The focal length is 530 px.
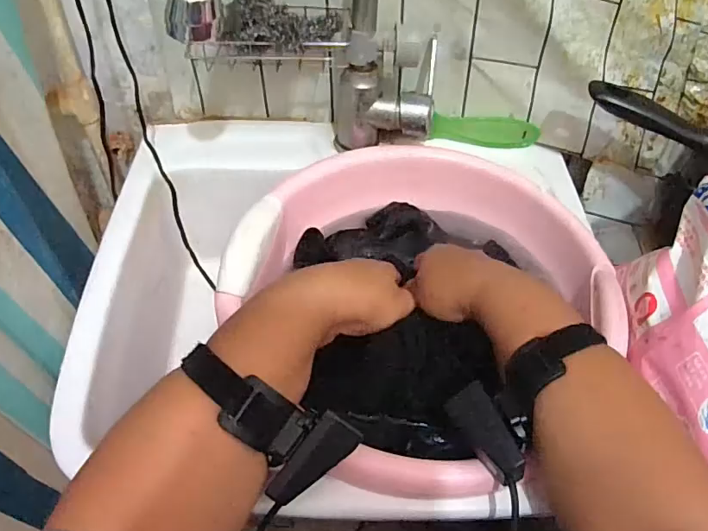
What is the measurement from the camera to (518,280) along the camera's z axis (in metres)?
0.36

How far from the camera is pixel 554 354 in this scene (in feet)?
1.03

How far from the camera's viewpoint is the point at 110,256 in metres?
0.45

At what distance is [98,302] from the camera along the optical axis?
1.382ft

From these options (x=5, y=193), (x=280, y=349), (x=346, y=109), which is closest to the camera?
(x=280, y=349)

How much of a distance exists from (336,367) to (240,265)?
0.12 m

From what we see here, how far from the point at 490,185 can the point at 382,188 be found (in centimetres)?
10.9

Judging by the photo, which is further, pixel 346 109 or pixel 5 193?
pixel 346 109

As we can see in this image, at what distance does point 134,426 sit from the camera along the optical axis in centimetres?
27.9

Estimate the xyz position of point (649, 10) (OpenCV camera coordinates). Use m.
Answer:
(0.310, -0.268, 0.443)

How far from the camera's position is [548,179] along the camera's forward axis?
0.57m

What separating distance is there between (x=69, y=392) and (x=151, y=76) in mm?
365

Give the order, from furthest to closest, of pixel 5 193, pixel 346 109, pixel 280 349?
pixel 346 109 → pixel 5 193 → pixel 280 349

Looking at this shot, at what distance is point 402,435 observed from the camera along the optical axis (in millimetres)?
414

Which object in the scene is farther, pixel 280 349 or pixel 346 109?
pixel 346 109

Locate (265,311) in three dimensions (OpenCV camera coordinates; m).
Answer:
(-0.053, 0.028, 0.318)

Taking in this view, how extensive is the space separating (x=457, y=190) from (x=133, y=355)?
358 mm

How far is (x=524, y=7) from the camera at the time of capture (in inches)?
18.24

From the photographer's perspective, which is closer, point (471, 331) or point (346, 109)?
point (471, 331)

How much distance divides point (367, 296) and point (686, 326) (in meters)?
0.25

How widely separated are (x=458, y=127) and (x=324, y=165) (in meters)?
0.17

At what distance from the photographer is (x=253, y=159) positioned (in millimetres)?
549

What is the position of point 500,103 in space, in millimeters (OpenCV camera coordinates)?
(165, -182, 560)
